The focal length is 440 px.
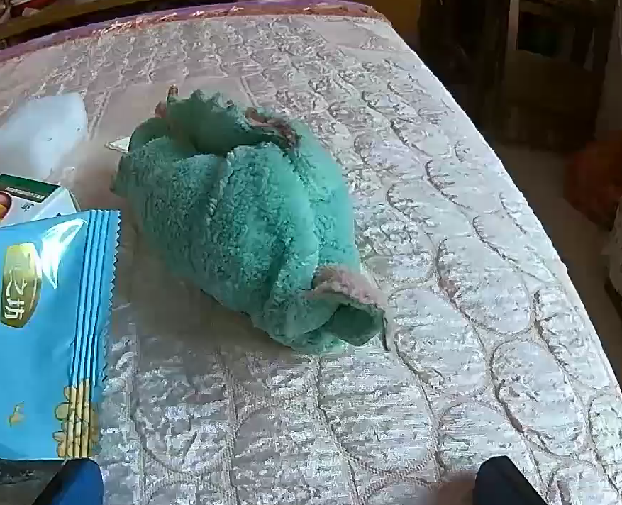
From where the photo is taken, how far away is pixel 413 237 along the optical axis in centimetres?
17.0

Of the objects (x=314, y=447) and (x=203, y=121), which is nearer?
(x=314, y=447)

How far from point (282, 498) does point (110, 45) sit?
1.513 feet

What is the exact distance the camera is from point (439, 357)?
130 mm

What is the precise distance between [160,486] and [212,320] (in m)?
0.056

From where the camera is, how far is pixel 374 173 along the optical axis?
0.203m

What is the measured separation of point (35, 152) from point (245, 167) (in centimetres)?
15.8

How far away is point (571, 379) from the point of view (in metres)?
0.125

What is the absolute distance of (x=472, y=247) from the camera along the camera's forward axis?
168 mm

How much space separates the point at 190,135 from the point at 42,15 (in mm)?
1359

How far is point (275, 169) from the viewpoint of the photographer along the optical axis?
0.373 feet

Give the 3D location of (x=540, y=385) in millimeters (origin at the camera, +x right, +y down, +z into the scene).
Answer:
(75, 39, 123)

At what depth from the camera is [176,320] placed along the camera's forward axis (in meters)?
0.135

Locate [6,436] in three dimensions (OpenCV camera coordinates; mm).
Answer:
(-74, 41, 80)

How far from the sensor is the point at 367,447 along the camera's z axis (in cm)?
10.7

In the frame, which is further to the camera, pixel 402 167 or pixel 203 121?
pixel 402 167

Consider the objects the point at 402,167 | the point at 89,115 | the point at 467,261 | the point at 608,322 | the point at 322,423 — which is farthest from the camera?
the point at 608,322

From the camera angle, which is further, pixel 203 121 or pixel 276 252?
pixel 203 121

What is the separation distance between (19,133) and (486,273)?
0.755 ft

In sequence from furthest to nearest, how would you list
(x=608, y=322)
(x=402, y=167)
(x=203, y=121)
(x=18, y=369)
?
(x=608, y=322)
(x=402, y=167)
(x=203, y=121)
(x=18, y=369)

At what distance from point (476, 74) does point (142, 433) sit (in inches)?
53.14

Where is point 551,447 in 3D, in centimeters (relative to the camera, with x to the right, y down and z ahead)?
(7.3, 5.4, 10.7)

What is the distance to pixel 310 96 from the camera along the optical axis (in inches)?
10.52
